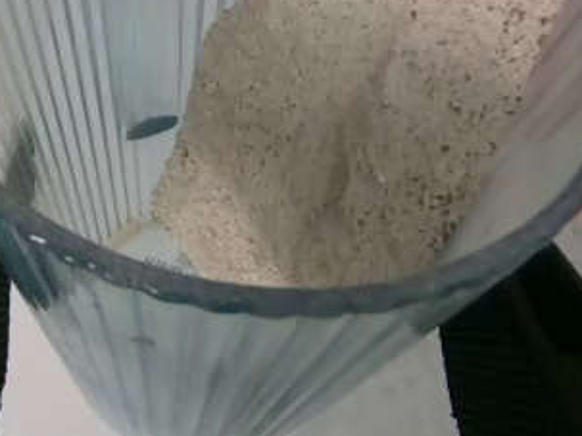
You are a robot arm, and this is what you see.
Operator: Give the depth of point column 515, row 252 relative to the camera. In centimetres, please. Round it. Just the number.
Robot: 7
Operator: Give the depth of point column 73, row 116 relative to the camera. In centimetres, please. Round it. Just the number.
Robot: 13
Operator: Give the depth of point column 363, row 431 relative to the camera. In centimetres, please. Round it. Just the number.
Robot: 50
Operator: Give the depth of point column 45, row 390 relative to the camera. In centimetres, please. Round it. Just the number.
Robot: 61
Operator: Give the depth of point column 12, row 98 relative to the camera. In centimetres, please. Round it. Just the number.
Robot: 10
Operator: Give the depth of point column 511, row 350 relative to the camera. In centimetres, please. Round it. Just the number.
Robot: 9
